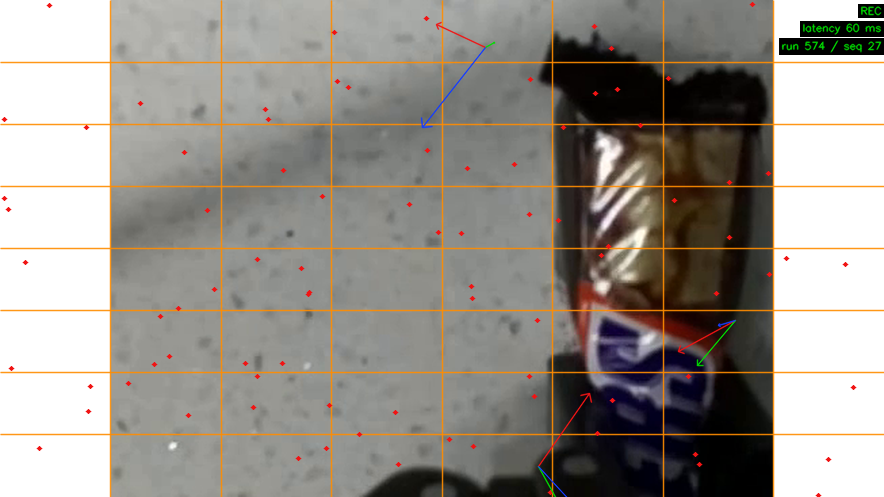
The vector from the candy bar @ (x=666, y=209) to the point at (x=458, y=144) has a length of 3.8 centimetres.
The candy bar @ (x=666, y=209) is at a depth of 14.1 centimetres.
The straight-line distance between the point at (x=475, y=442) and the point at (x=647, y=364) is 4.2 centimetres.
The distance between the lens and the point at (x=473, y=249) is 16.7 centimetres.
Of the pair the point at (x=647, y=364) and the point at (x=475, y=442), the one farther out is the point at (x=475, y=442).
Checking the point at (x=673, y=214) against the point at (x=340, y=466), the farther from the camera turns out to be the point at (x=340, y=466).
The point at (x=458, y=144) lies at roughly 16.3 centimetres from the camera.
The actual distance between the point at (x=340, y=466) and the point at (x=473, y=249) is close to 4.6 centimetres.
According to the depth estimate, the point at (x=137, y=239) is 16.5 centimetres from the camera.
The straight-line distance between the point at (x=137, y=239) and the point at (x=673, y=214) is 8.7 centimetres.
